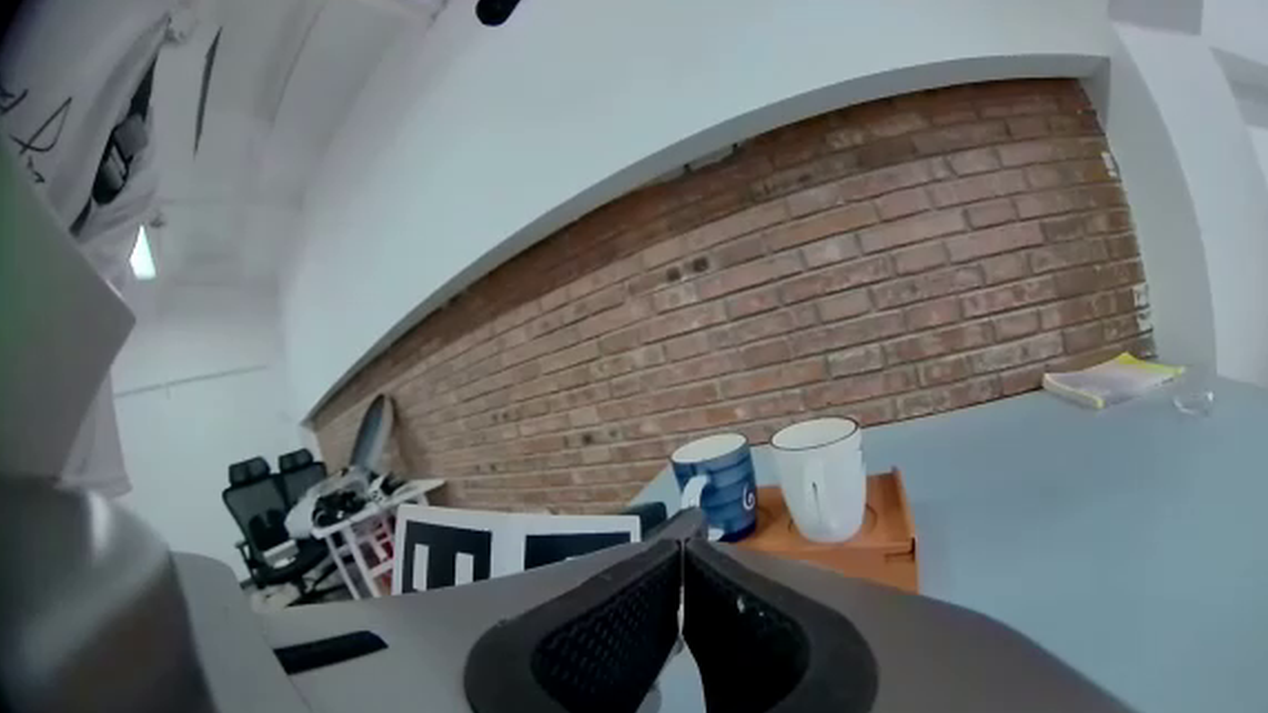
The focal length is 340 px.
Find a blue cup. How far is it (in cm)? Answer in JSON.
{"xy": [713, 472], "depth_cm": 29.4}
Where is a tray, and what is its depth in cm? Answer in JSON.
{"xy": [880, 554], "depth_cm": 22.3}
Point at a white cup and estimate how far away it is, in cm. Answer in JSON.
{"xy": [816, 454], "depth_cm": 24.1}
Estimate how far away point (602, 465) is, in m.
0.945
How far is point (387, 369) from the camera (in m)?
1.408
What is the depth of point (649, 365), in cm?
83.2
